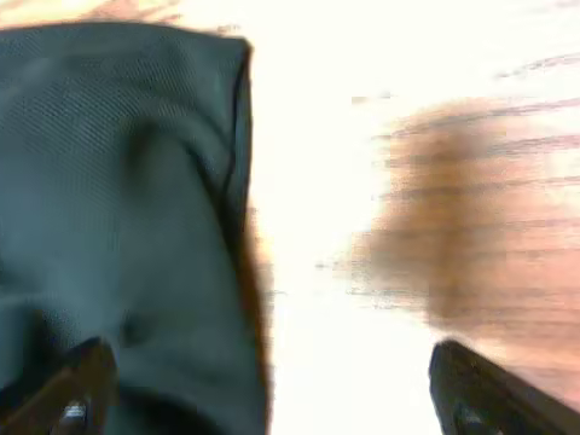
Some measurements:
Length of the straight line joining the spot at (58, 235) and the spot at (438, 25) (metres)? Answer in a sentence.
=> Measured point to point, the spot at (58, 235) and the spot at (438, 25) are 0.134 metres apart.
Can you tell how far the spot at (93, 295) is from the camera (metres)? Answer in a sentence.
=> From the viewpoint of this photo, the spot at (93, 295) is 0.134 metres away.
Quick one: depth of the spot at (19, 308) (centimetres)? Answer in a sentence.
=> Relative to the camera, the spot at (19, 308) sits at a depth of 14.6 centimetres.
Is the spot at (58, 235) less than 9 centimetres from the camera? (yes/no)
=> No.
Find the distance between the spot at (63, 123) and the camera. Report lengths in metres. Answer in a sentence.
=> The spot at (63, 123) lies at roughly 0.123 metres from the camera.
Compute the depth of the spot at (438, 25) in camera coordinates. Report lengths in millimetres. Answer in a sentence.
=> From where the picture was taken, the spot at (438, 25) is about 98 millimetres away.
